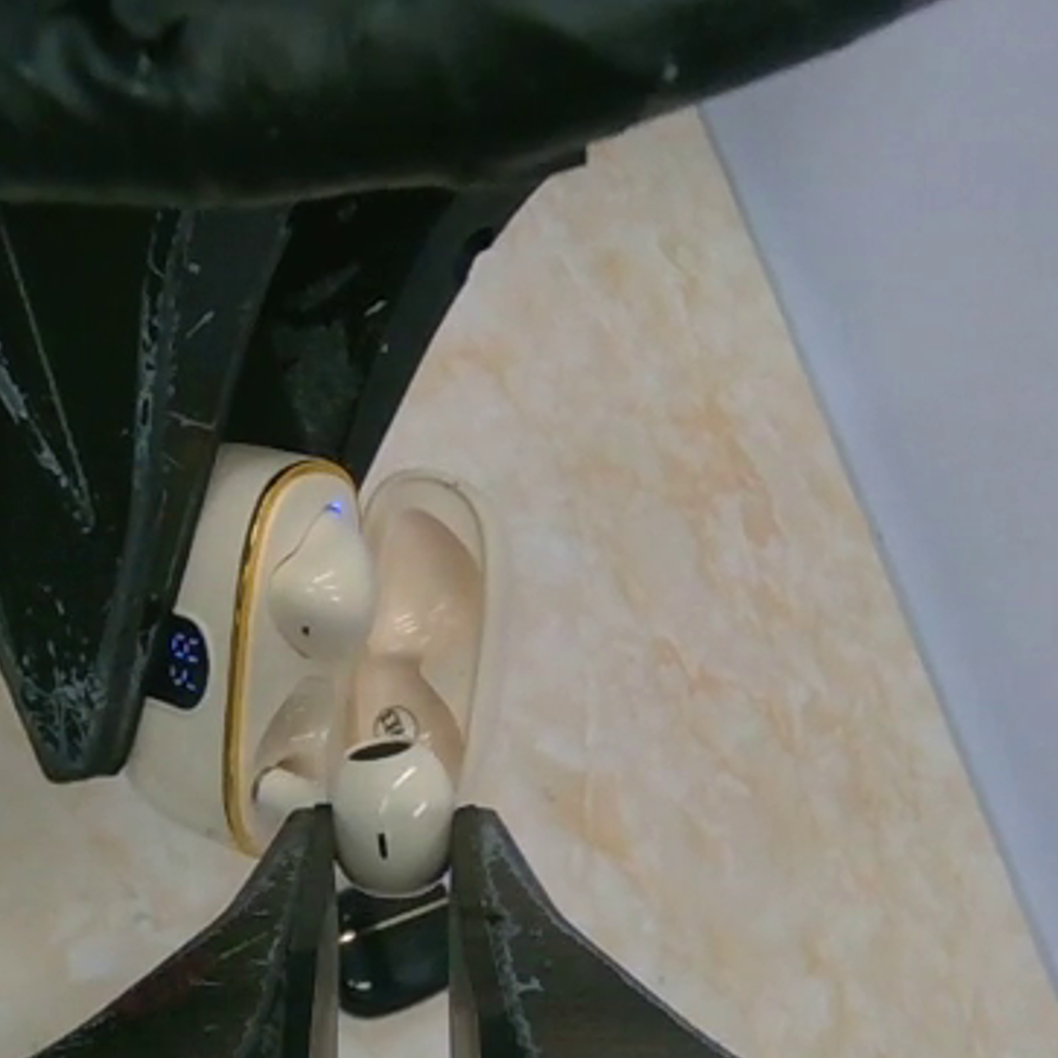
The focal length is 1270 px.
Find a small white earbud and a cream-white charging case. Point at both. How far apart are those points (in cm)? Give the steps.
Small white earbud: at (386, 782), depth ≈ 14.1 cm
Cream-white charging case: at (249, 712), depth ≈ 15.8 cm
Gap across the image ≈ 1.9 cm
Depth gap = 15.8 - 14.1 = 1.7 cm
Distance = sqrt(gap across the image^2 + depth gap^2) = sqrt(1.9^2 + 1.7^2) = 2.5 cm
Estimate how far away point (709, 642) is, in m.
0.571
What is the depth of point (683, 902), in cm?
52.0
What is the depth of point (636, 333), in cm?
60.4
